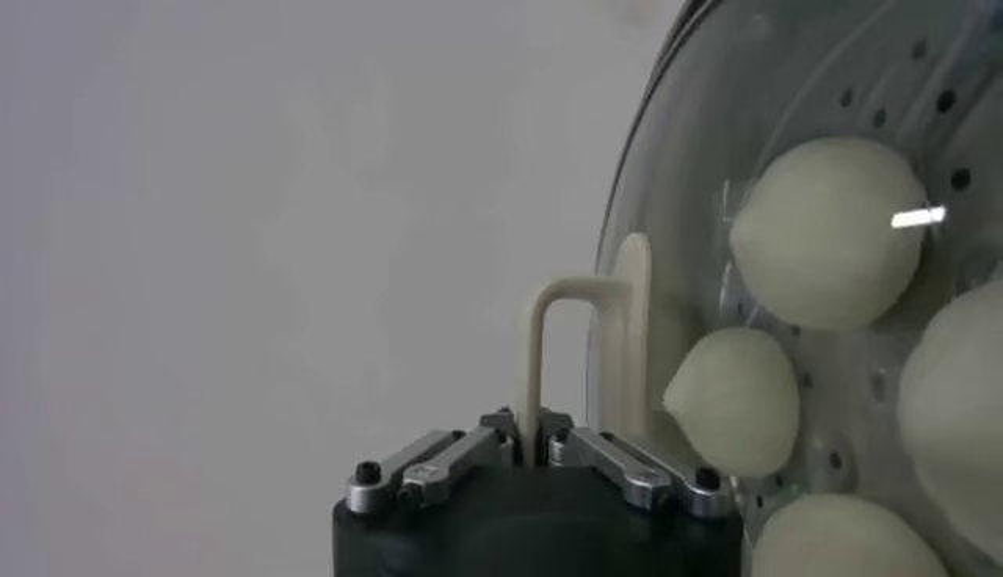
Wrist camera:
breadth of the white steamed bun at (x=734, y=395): 6 cm
